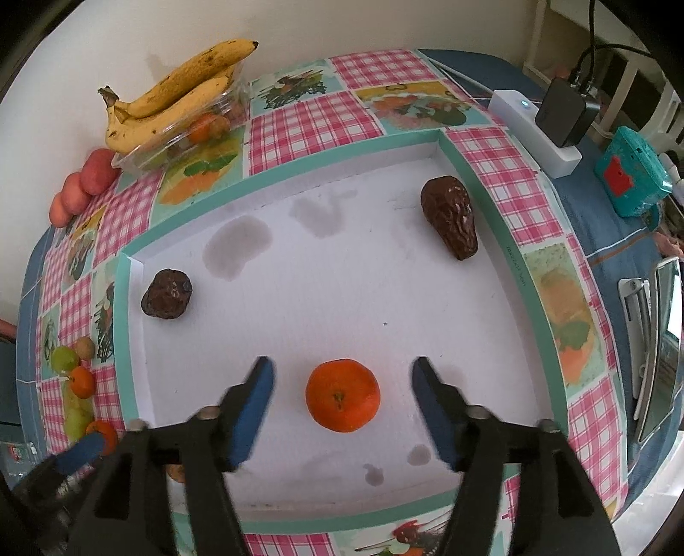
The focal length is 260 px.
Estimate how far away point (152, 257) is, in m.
0.201
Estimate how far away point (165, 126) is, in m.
0.192
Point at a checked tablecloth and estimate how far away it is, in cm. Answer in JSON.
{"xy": [308, 124], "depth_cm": 22.1}
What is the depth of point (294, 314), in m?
0.168
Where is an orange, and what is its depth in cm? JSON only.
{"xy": [342, 396], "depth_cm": 12.0}
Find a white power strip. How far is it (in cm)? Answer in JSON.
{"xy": [535, 132], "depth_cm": 16.9}
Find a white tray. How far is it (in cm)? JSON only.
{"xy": [299, 179], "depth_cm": 18.5}
